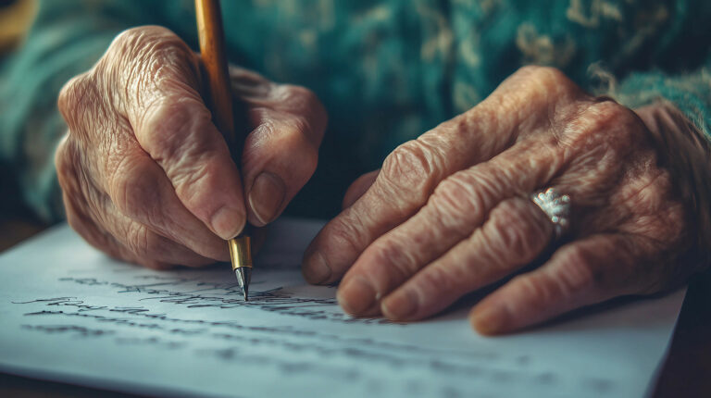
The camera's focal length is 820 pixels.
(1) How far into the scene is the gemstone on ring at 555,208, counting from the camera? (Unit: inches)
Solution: That's 9 in.
